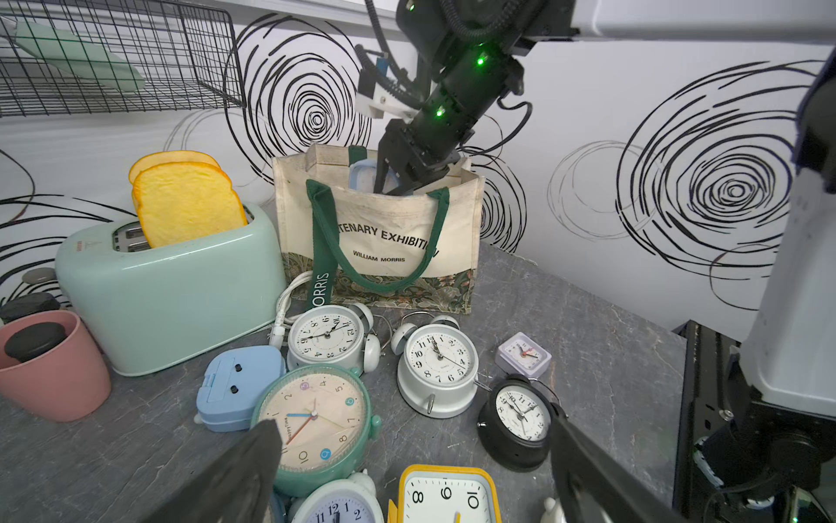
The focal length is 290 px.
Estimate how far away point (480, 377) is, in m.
0.438
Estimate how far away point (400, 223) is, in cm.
39.7
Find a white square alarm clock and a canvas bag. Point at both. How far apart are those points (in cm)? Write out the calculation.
White square alarm clock: at (524, 358), depth ≈ 44.3 cm
Canvas bag: at (379, 227), depth ≈ 40.4 cm
Gap across the image ≈ 28.1 cm
Depth gap = 44.3 - 40.4 = 3.9 cm
Straight-line distance = √(gap across the image² + depth gap²) = √(28.1² + 3.9²) = 28.4 cm
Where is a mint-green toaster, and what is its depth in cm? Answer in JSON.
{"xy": [166, 302], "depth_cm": 35.2}
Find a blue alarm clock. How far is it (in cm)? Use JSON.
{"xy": [242, 371], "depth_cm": 36.7}
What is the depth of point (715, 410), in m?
0.415
